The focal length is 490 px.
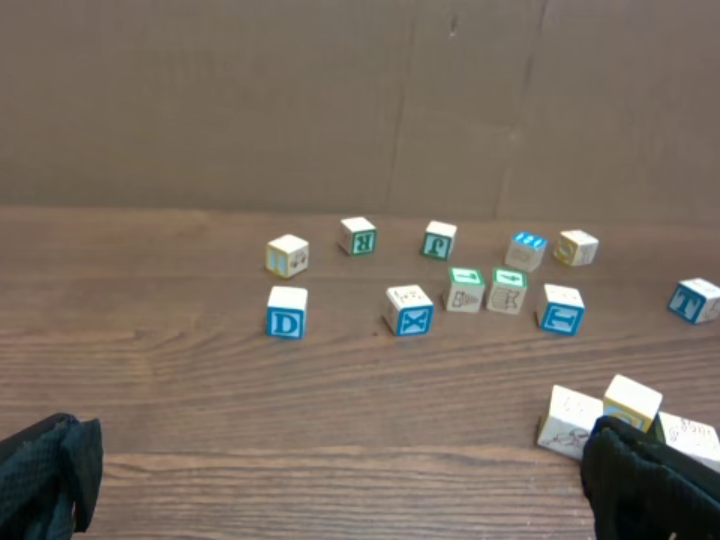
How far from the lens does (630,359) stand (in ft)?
1.370

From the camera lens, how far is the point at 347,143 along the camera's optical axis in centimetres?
59.6

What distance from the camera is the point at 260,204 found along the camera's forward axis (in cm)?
62.2

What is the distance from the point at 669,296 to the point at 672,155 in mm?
243

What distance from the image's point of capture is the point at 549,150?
0.634 meters

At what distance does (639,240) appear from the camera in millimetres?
641

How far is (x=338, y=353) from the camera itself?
0.383 meters

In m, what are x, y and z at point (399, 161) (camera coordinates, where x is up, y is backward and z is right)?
(0.136, -0.615, 0.048)

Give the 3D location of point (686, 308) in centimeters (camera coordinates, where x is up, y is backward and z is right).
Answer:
(-3.6, -48.3, 30.8)

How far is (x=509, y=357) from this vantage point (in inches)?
15.81

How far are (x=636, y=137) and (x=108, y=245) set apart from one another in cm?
64.8

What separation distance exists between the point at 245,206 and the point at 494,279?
331 mm

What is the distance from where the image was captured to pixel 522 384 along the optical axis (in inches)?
14.71

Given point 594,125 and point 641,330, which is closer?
point 641,330

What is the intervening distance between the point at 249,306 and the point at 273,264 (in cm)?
6.4

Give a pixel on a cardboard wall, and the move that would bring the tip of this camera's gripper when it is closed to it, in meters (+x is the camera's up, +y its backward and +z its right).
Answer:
(291, 104), offset (0.228, -0.471, -0.073)

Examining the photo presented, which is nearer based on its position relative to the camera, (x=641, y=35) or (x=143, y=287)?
(x=143, y=287)

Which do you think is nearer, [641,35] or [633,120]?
[641,35]
